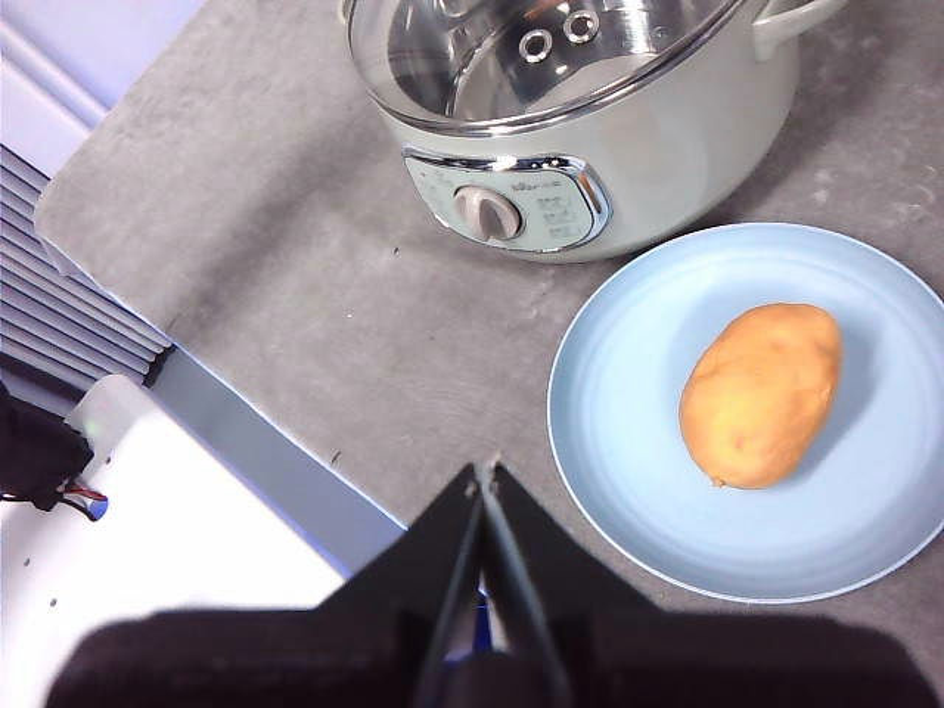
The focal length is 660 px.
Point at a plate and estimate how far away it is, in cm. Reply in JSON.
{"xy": [811, 537], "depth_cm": 31.1}
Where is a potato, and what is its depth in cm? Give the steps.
Pixel: (758, 391)
Edges: (715, 483), (804, 303)
Apparent size = √((804 - 715)² + (483 - 303)²) = 201 px
Actual size ≈ 9.3 cm
Distance from the camera = focal length × actual size / apparent size = 660 × 9.3 / 201 = 30.5 cm
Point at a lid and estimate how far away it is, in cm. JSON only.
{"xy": [463, 67], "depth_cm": 45.8}
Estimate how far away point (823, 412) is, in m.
0.296
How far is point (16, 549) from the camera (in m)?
0.521
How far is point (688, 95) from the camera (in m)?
0.312
